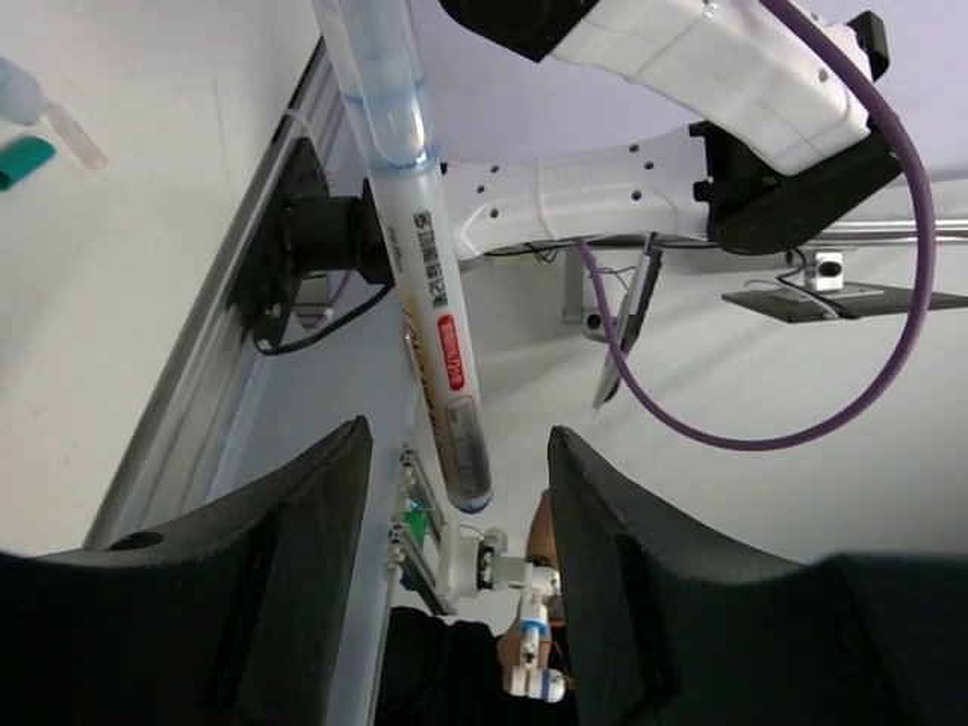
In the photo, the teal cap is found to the left of the gripper.
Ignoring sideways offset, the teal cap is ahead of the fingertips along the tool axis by 15.0 cm.
